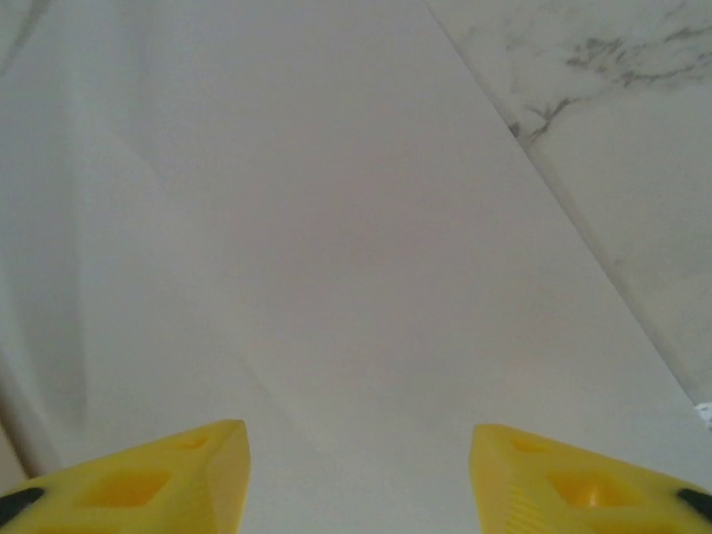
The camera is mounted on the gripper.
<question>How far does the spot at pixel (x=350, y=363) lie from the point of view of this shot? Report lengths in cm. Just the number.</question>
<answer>12.4</answer>
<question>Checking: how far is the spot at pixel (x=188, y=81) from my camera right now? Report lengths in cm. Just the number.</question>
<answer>12.2</answer>
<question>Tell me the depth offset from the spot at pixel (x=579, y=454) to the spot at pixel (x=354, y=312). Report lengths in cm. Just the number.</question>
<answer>4.6</answer>
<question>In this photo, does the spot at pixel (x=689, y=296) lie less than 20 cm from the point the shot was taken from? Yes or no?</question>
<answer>Yes</answer>
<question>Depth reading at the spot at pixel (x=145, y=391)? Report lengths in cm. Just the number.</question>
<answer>14.9</answer>
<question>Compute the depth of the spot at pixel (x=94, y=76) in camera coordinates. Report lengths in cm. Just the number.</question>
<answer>13.1</answer>
